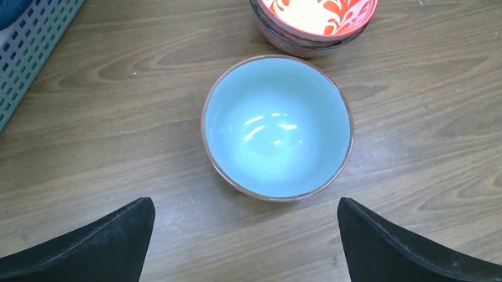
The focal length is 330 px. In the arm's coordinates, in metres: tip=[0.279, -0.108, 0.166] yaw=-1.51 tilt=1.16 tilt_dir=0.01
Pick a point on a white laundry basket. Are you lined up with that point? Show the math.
White laundry basket: pixel (18, 50)
Where the gripper would land, going straight down: (231, 231)
Error right in the picture ~ -0.167 m
Error up in the picture ~ 0.127 m
Picture right, in the arm's axes = (cos(yaw), sin(yaw)) = (cos(-1.51), sin(-1.51)) = (0.061, -0.998)
Picture up, in the arm's axes = (-sin(yaw), cos(yaw)) = (0.998, 0.061)
Move = error right * picture right + error up * picture up = -0.167 * (0.061, -0.998) + 0.127 * (0.998, 0.061) = (0.117, 0.174) m
New position = tip + move = (0.279, -0.108) + (0.117, 0.174) = (0.396, 0.066) m
Distance to move = sqrt(0.117**2 + 0.174**2) = 0.210 m
Lined up (within 0.02 m)? 0.210 >= 0.02, so no
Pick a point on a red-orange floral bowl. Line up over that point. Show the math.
Red-orange floral bowl: pixel (319, 0)
Where the gripper would land, going straight down: (231, 231)
Error right in the picture ~ 0.081 m
Error up in the picture ~ 0.226 m
Picture right, in the arm's axes = (cos(yaw), sin(yaw)) = (cos(-1.51), sin(-1.51)) = (0.061, -0.998)
Picture up, in the arm's axes = (-sin(yaw), cos(yaw)) = (0.998, 0.061)
Move = error right * picture right + error up * picture up = 0.081 * (0.061, -0.998) + 0.226 * (0.998, 0.061) = (0.230, -0.067) m
New position = tip + move = (0.279, -0.108) + (0.230, -0.067) = (0.509, -0.175) m
Distance to move = sqrt(0.230**2 + (-0.067)**2) = 0.240 m
Lined up to begin with (within 0.02 m)? 0.240 >= 0.02, so no
